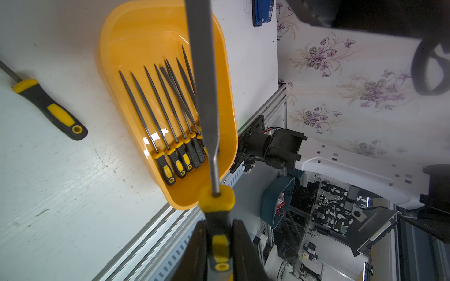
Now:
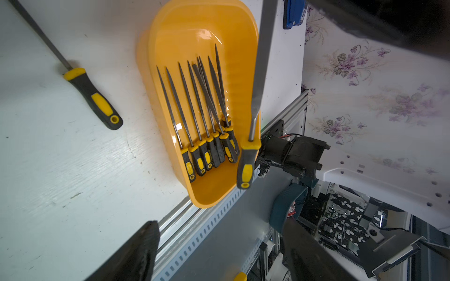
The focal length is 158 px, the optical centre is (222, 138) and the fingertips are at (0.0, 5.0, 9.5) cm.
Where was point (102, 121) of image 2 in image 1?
[64, 133]
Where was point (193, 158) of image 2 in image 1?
[170, 161]
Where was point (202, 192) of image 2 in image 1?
[183, 194]
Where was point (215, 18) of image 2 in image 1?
[176, 19]
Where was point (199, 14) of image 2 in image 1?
[159, 16]
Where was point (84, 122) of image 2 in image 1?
[43, 135]
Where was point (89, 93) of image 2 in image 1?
[44, 105]
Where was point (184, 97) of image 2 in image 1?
[155, 101]
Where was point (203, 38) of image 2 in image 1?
[169, 40]
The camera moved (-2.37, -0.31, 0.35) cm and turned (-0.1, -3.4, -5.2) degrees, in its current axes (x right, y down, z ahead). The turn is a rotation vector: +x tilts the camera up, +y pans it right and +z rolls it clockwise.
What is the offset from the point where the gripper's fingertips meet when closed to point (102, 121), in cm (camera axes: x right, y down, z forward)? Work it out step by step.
In image 1: (64, 133)
Lens distortion: small
With the camera's turn undone = (64, 133) rotated by (0.1, 3.4, 5.2) degrees = (83, 120)
Disparity in x = 83 - 102 = -19 px
Pixels from centre = 83 - 222 = -139 px
Depth = (focal length * move right - pixels from centre * move ahead) / disparity = (158 * (-2.37) - (-139) * 0.35) / (-19) = (-374.46 - (-48.65)) / (-19) = -325.81 / (-19) = 17.1 cm
Right of the camera = (x - centre x) * depth / focal length = (102 - 222) * 17.1 / 158 = -13.0 cm
Down from the camera = (y - centre y) * depth / focal length = (121 - 138) * 17.1 / 158 = -1.8 cm
From the fingertips = (right, down, depth) - fingertips = (-13.0, -1.8, 17.1) - (0.0, 5.0, 9.5) = (-13.0, -6.8, 7.6) cm
Would closing now pinch that exact spot? no
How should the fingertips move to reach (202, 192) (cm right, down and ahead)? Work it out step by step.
In image 1: (183, 194)
Lens distortion: small
With the camera's turn undone = (183, 194) rotated by (0.1, 3.4, 5.2) degrees = (188, 190)
Disparity in x = 188 - 202 = -14 px
Pixels from centre = 188 - 222 = -34 px
Depth = (focal length * move right - pixels from centre * move ahead) / disparity = (158 * (-2.37) - (-34) * 0.35) / (-14) = (-374.46 - (-11.9)) / (-14) = -362.56 / (-14) = 25.9 cm
Right of the camera: about -3.3 cm
Down from the camera: about 8.3 cm
From the fingertips = (right, down, depth) - fingertips = (-3.3, 8.3, 25.9) - (0.0, 5.0, 9.5) = (-3.3, 3.3, 16.4) cm
Would closing now pinch that exact spot? no
